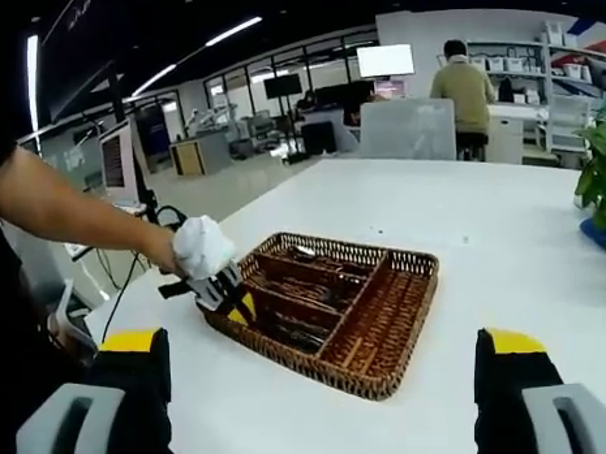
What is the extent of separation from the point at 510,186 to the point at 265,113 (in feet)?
17.964

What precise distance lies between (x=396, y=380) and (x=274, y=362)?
174mm

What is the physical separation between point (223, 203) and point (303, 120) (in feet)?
7.513

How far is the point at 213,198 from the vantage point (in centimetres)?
362.0

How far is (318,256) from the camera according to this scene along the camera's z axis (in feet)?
1.854

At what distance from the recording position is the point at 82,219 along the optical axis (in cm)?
27.4

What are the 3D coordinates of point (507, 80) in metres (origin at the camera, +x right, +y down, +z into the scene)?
(3.712, -2.667, 3.461)

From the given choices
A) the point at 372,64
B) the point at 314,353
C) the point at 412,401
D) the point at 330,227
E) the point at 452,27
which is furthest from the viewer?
the point at 452,27

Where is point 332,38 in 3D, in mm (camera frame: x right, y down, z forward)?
(606, -4073, 4928)

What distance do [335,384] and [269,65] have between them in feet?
21.406

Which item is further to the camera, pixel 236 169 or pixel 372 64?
pixel 236 169

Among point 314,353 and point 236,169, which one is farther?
point 236,169

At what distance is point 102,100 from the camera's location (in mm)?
4546

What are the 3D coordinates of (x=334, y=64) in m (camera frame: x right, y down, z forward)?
(0.645, -3.510, 5.191)

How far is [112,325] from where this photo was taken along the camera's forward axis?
0.472 metres

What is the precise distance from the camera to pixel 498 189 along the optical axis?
682mm

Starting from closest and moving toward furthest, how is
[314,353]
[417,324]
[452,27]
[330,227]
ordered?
[417,324] < [314,353] < [330,227] < [452,27]

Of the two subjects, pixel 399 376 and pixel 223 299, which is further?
pixel 223 299

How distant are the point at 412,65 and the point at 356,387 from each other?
3.329 metres

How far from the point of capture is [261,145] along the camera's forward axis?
5.436 m

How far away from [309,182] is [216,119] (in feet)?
17.623

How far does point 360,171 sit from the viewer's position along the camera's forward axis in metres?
1.068

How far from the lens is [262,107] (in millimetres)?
5792
